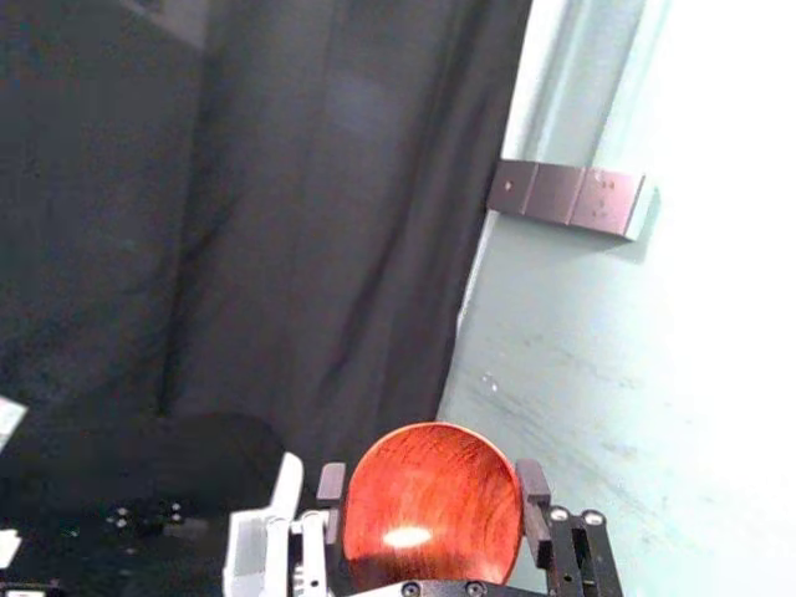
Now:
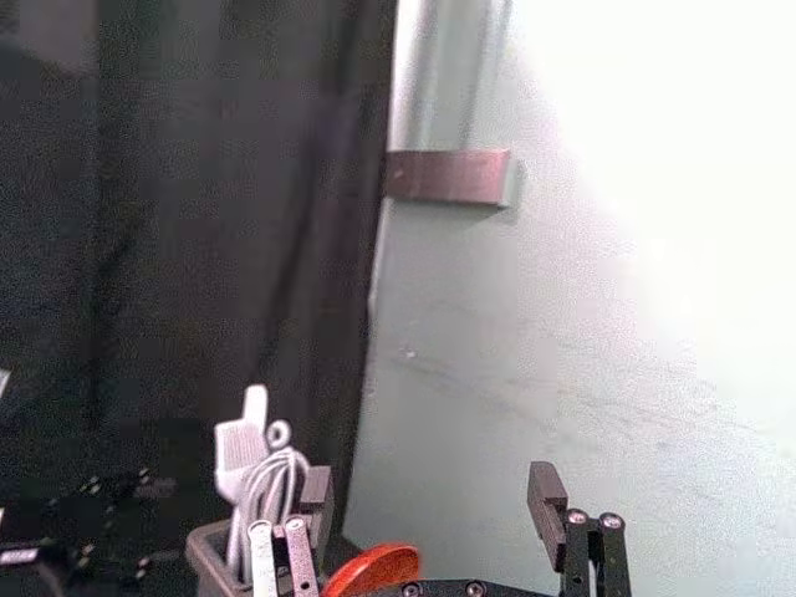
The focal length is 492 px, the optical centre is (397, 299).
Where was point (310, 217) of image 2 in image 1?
[405, 222]
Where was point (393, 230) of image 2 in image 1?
[493, 248]
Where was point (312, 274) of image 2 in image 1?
[399, 284]
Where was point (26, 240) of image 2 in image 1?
[119, 221]
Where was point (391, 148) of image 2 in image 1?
[503, 156]
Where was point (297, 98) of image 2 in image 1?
[408, 94]
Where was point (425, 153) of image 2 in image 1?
[543, 165]
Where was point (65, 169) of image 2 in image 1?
[162, 153]
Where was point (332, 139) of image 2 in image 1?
[440, 141]
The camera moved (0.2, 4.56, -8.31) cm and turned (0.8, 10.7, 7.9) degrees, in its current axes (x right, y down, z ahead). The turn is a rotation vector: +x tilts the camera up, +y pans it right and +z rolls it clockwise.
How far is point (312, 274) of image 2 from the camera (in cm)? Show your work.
Same point in image 1: (399, 284)
Lens distortion: small
Corrected for the turn = (399, 284) rotated by (-0.8, -10.7, -7.9) degrees = (305, 297)
Disparity in y = 297 - 274 = 23 px
Pixels from centre = 297 - 299 = -2 px
Depth = (focal length × move down - pixels from centre × move ahead) / disparity = (492 × 4.56 - (-2) × (-8.31)) / 23 = (2243.52 - 16.62) / 23 = 2226.9 / 23 = 96.8 cm
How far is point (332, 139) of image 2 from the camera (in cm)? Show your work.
Same point in image 1: (440, 141)
Lens distortion: small
Corrected for the turn = (440, 141) rotated by (-0.8, -10.7, -7.9) degrees = (326, 150)
Disparity in y = 150 - 139 = 11 px
Pixels from centre = 150 - 299 = -149 px
Depth = (focal length × move down - pixels from centre × move ahead) / disparity = (492 × 4.56 - (-149) × (-8.31)) / 11 = (2243.52 - 1238.19) / 11 = 1005.33 / 11 = 91.4 cm
